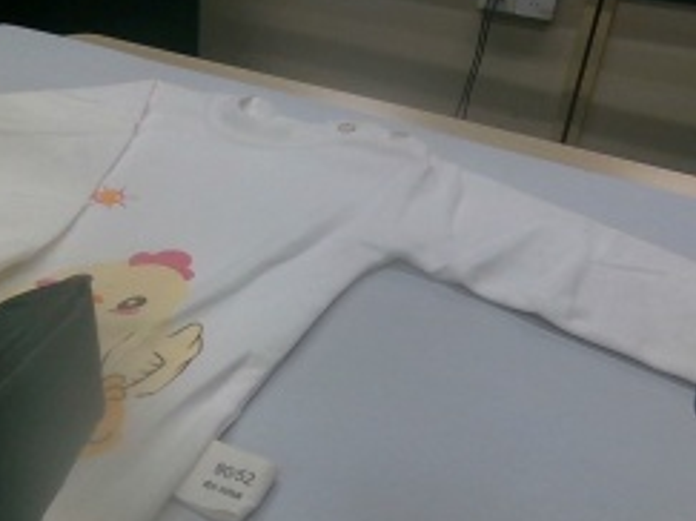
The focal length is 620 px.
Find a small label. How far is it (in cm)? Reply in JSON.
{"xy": [224, 490], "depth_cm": 17.9}
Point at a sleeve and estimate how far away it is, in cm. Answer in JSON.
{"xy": [531, 253], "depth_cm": 31.0}
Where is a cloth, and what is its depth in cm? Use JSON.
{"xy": [253, 204], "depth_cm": 33.3}
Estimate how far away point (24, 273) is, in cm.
26.4
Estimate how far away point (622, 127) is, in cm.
143.4
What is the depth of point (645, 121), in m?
1.410
